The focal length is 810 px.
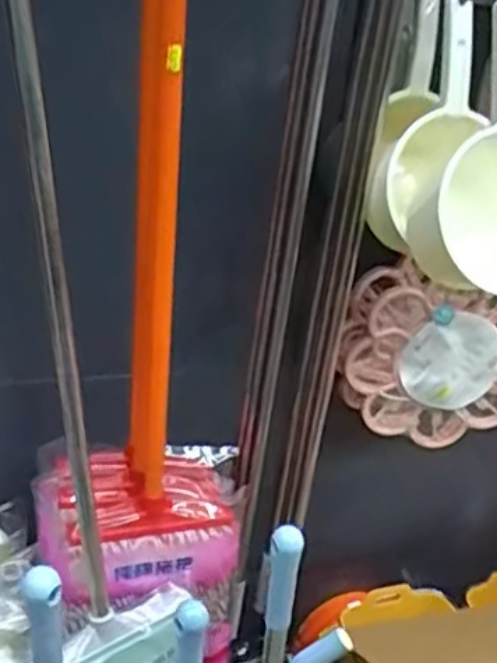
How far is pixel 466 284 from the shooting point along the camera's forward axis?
2.716 ft

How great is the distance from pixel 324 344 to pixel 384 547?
1.995 ft

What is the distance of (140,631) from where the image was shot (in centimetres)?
94.4

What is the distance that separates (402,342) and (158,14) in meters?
0.538

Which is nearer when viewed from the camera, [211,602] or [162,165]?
[162,165]

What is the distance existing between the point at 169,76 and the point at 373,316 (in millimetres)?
464

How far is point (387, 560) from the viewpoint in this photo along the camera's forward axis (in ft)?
4.855

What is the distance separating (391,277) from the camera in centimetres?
113.2

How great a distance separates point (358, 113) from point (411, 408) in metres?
0.440

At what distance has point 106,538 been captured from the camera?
94.7 centimetres

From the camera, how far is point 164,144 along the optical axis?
2.465 ft

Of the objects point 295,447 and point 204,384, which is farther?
point 204,384

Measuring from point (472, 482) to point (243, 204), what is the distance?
76.5 cm

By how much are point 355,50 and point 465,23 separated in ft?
0.395

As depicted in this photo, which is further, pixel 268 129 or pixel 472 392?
pixel 472 392

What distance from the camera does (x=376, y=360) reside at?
1.122 m

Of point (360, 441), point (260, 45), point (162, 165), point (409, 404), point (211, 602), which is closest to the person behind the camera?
point (162, 165)

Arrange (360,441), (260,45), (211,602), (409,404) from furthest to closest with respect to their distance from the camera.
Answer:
(360,441), (409,404), (211,602), (260,45)

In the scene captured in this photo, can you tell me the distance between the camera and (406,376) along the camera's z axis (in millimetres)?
1123

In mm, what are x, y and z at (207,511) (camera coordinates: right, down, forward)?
(-52, 225, 993)

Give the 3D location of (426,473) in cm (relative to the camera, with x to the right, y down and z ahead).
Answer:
(32.6, 26.1, 145.4)

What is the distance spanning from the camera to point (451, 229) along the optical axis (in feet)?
2.606

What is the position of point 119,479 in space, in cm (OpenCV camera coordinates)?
(-16.2, 18.6, 100.2)
